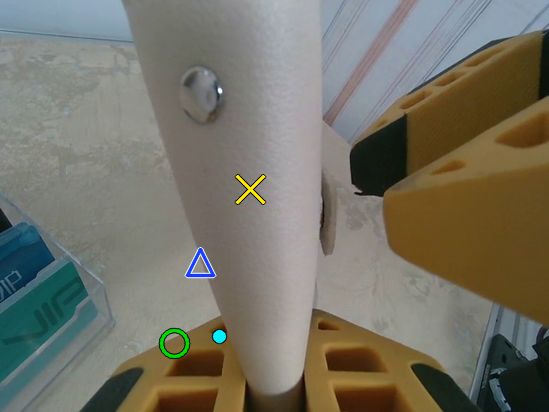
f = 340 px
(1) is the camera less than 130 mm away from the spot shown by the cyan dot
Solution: Yes
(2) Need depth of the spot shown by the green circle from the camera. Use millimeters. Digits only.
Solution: 73
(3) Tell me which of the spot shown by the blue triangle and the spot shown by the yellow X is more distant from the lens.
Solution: spot shown by the blue triangle
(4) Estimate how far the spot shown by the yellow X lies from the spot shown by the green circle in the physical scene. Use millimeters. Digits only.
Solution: 47
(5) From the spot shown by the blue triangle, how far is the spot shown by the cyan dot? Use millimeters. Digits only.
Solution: 272
